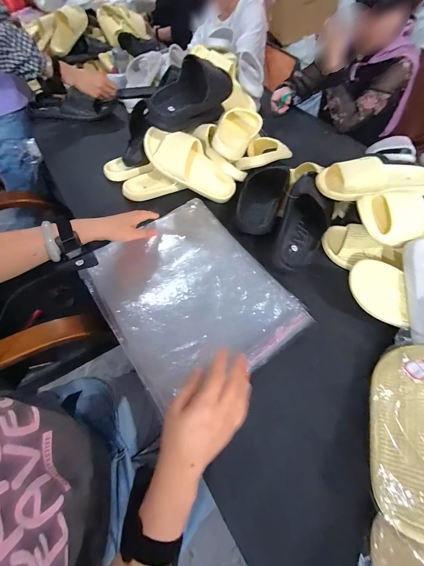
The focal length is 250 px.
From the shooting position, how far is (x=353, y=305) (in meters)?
0.51

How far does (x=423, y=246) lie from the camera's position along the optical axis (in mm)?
474

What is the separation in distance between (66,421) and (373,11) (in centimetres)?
132.9

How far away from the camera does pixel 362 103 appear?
88.1 cm

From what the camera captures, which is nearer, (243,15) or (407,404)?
(407,404)

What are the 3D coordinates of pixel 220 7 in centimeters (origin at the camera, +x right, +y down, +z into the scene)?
(4.4, -138.0, 122.8)

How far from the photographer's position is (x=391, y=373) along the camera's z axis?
1.322 feet

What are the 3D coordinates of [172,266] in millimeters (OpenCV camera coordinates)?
(-82, -34, 530)

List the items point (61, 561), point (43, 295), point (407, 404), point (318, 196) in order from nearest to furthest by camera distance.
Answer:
1. point (61, 561)
2. point (407, 404)
3. point (318, 196)
4. point (43, 295)

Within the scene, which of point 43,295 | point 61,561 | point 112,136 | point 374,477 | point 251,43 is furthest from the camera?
point 251,43

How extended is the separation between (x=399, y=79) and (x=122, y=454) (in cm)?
137.0

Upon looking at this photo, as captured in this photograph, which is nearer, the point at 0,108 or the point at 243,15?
the point at 0,108

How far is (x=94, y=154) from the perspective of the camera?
29.59 inches

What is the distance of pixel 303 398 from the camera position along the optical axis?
1.458 feet

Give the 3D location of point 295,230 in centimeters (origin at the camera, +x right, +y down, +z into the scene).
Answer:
(18.6, -11.8, 55.8)

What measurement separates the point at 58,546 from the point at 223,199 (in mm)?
657

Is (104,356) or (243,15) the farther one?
(243,15)

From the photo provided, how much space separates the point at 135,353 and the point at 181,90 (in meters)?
0.60

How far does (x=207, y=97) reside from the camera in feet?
1.86

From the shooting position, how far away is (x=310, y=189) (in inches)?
22.27

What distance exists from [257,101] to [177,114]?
52.8 centimetres

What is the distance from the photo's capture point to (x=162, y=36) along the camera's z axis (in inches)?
69.12

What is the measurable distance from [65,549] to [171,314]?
0.31 meters
